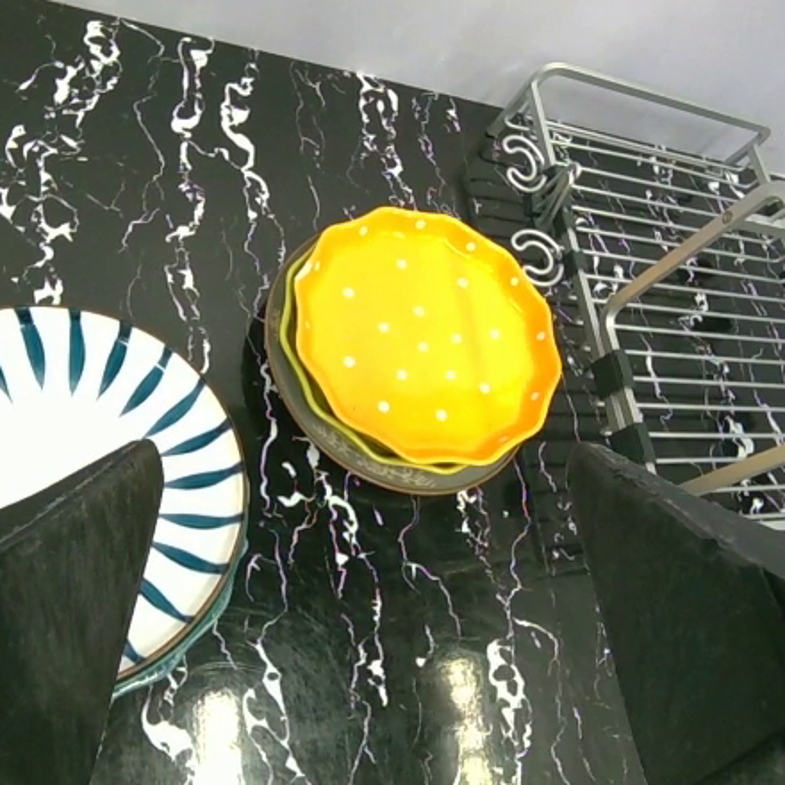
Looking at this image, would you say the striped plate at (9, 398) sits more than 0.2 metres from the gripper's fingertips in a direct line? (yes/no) yes
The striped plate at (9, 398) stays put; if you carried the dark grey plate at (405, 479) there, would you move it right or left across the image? left
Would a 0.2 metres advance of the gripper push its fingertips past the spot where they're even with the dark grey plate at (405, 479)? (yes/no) yes
